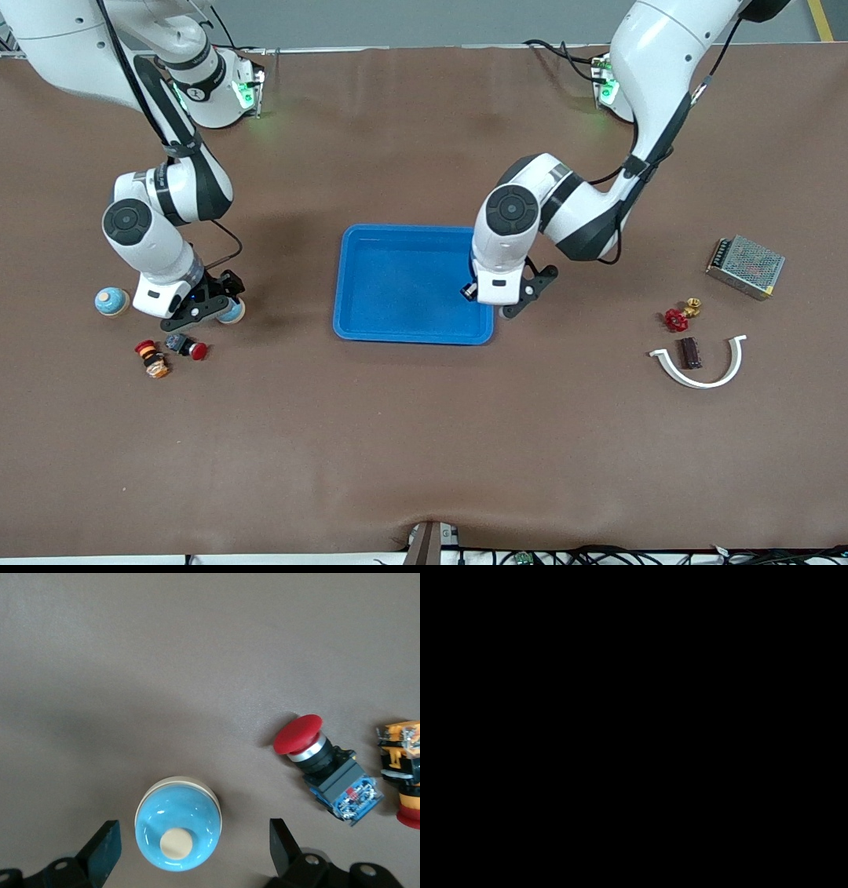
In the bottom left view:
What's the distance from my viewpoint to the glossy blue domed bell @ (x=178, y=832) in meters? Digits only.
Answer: 0.156
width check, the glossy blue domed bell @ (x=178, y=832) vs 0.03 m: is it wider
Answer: yes
